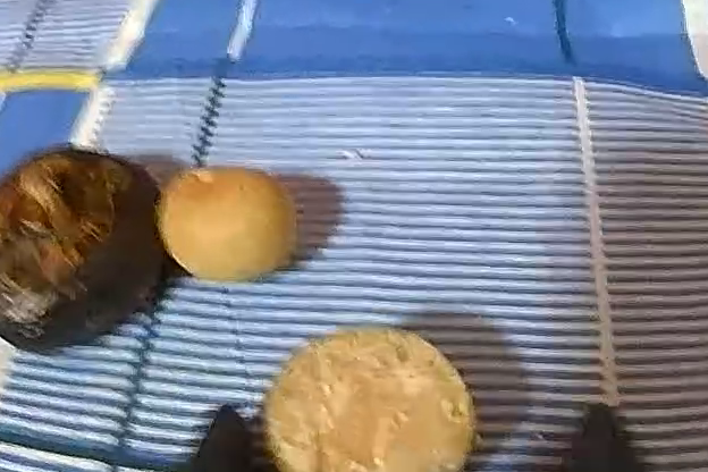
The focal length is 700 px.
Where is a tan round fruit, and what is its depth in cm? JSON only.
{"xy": [226, 225], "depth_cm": 13.4}
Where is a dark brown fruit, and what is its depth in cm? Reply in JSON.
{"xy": [65, 247], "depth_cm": 12.8}
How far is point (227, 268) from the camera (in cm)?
13.7
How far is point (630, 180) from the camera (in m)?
0.159
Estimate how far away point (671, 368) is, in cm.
13.2
